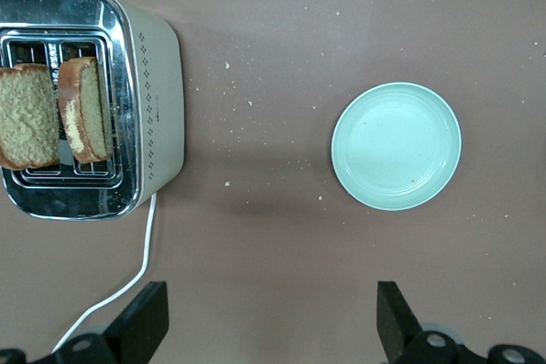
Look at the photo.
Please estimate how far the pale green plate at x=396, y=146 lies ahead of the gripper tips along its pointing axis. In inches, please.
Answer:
about 15.6 inches
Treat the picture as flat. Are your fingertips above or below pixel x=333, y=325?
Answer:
above
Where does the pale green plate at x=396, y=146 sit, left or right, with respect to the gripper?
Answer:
right
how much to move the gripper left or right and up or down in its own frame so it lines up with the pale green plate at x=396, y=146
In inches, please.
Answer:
right 6.5 inches, up 1.6 inches
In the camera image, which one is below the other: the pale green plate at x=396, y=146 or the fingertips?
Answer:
the fingertips
